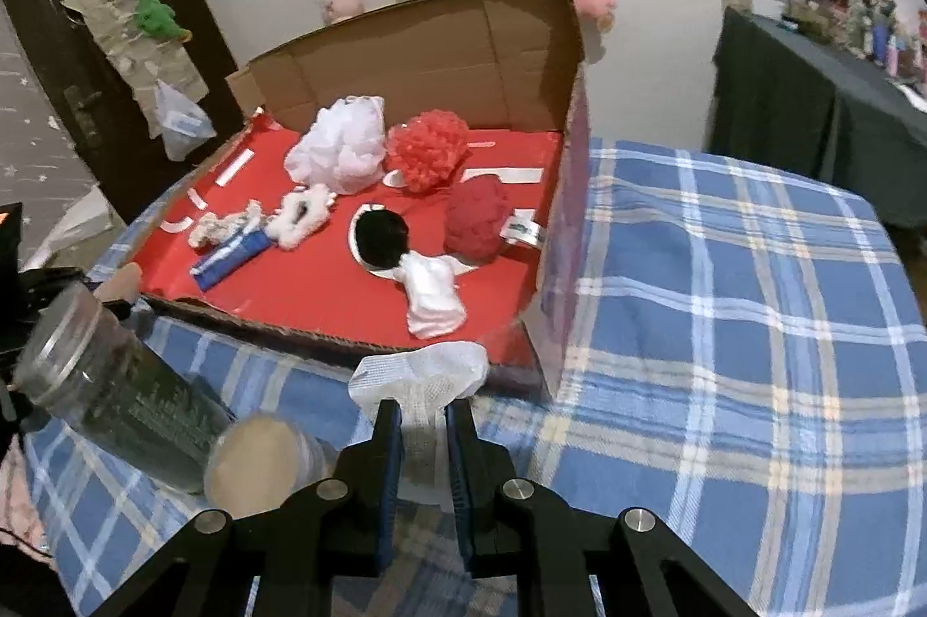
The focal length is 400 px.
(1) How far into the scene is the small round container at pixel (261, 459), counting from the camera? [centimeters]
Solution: 10 cm
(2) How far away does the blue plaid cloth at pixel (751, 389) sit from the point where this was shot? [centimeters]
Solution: 14 cm
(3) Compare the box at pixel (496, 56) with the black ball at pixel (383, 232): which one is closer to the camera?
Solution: the black ball
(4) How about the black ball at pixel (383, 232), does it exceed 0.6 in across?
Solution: yes
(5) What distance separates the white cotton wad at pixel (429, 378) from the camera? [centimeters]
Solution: 12 cm
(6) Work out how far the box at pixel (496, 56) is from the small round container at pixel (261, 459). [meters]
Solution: 0.33 m
